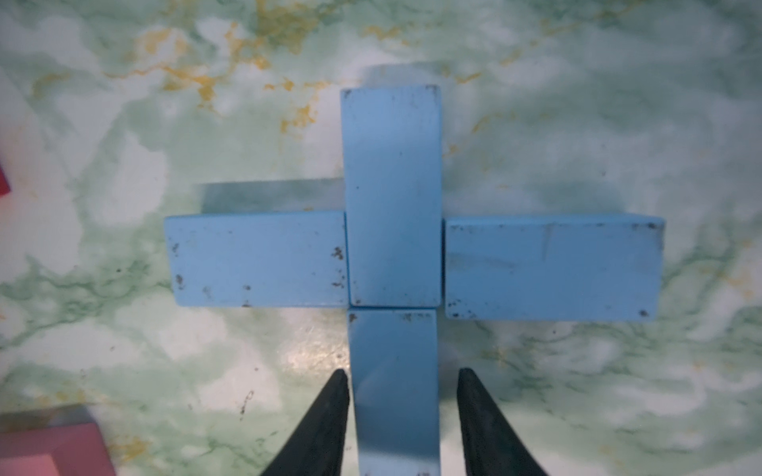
> how much up/down does the arm need to go, in the tool frame, to face the light blue block at <393, 336> straight on
I need it in millimeters. Number only. Count down as positive.
-23
> How far does the hand need to go straight ahead to be even with the light-blue block at <266, 260>? I need it in millimeters. Number only.
11
> Should the hand be moved left or right to match up with the light-blue block at <266, 260>?
left
> Find the gripper-frame vertical offset from the pointing axis to the light-blue block at <266, 260>. I need it in millimeters. Number only. Count down as positive.
-41
